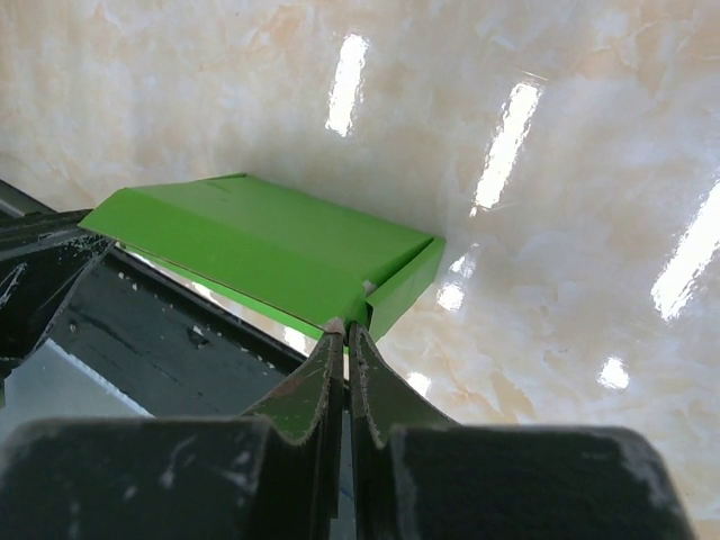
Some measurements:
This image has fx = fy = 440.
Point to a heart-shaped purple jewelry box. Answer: no heart-shaped purple jewelry box in view
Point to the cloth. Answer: no cloth in this image
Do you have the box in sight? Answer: yes
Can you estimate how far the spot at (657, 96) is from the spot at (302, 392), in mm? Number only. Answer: 165
